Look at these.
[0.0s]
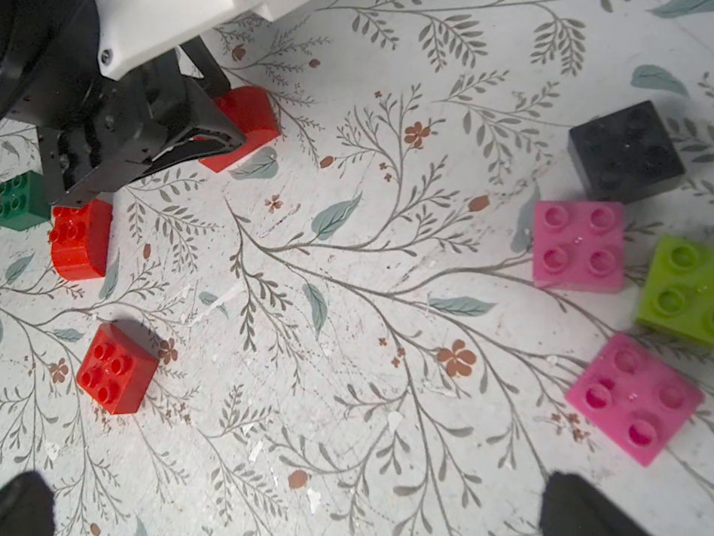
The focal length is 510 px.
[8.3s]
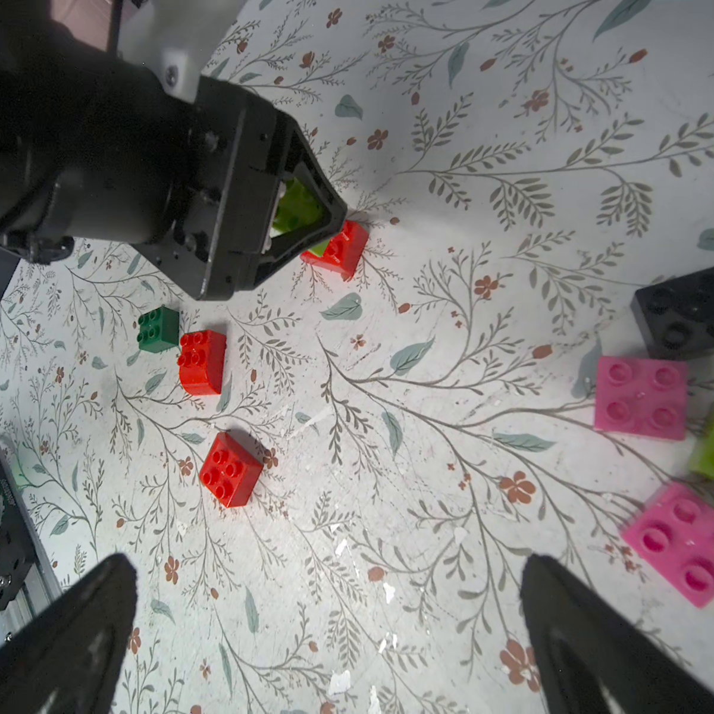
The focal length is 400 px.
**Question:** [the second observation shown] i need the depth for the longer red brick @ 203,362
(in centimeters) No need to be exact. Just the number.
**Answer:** 32

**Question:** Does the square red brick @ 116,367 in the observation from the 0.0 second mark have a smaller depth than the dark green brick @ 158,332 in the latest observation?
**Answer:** Yes.

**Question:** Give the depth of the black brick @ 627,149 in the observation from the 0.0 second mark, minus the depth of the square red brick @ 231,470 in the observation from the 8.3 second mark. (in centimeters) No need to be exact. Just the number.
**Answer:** -8

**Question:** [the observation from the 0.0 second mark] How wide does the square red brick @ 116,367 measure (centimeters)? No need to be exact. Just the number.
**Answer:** 4

